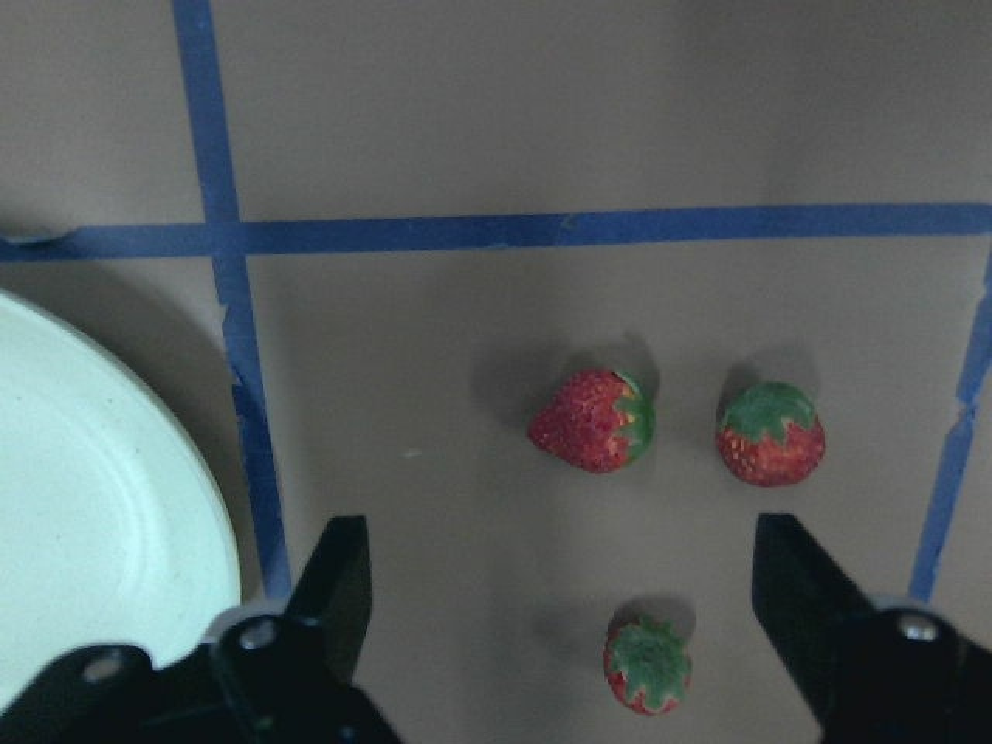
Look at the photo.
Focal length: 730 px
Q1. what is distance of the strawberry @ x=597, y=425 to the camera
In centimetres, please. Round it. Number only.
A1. 21

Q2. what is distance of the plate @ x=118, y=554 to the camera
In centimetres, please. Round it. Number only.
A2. 24

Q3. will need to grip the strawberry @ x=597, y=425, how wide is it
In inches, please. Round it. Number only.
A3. 1

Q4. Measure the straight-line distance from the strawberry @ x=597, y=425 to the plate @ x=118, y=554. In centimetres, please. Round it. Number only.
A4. 16

